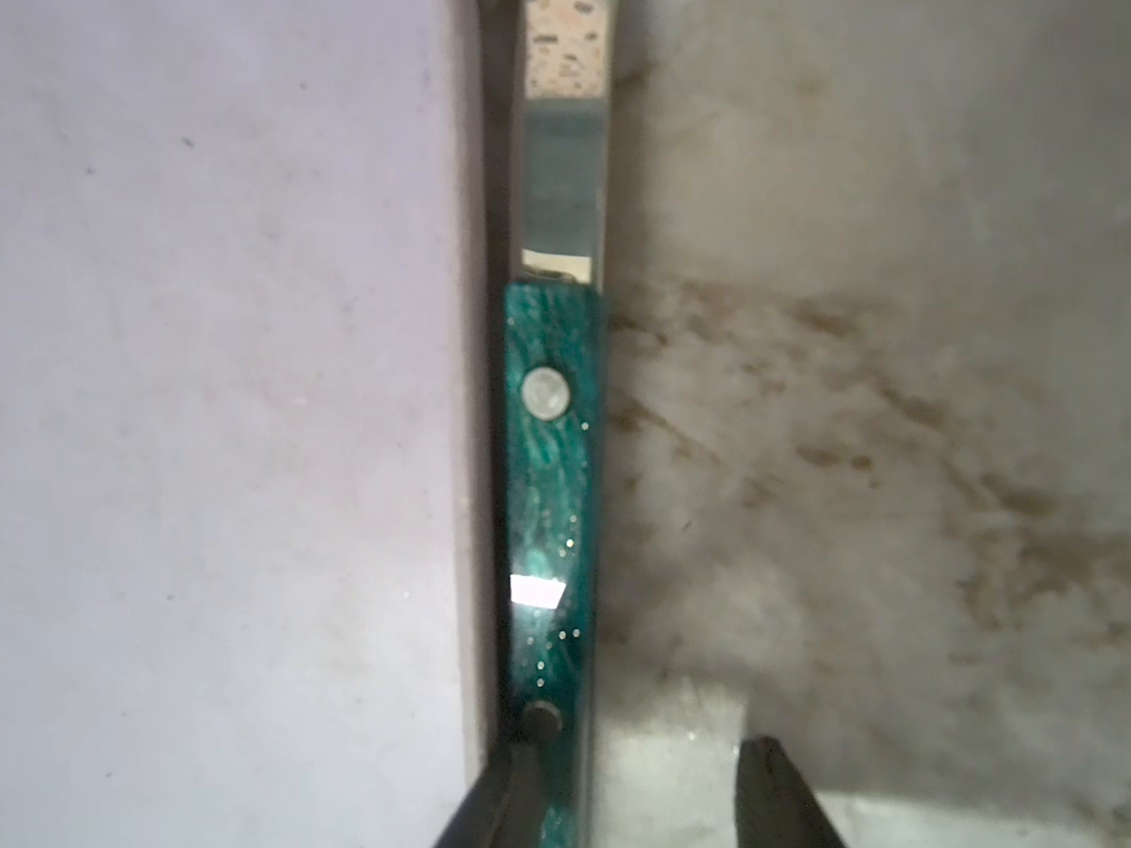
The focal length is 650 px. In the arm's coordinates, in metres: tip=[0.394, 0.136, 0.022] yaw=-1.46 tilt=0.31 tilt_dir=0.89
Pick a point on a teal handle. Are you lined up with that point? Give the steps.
Teal handle: pixel (553, 311)
Going straight down, the gripper lands at: (654, 744)
Gap right in the picture: about -0.011 m
Gap up in the picture: about 0.064 m
Picture right, in the arm's axes = (cos(yaw), sin(yaw)) = (cos(-1.46), sin(-1.46)) = (0.111, -0.994)
Picture up, in the arm's axes = (-sin(yaw), cos(yaw)) = (0.994, 0.111)
Move = gap right * picture right + gap up * picture up = -0.011 * (0.111, -0.994) + 0.064 * (0.994, 0.111) = (0.062, 0.018) m
Goal = tip + move = (0.394, 0.136) + (0.062, 0.018) = (0.456, 0.154) m
Distance to move = sqrt(0.062^2 + 0.018^2) = 0.065 m
Lined up (within 0.02 m)? 0.065 >= 0.02, so no
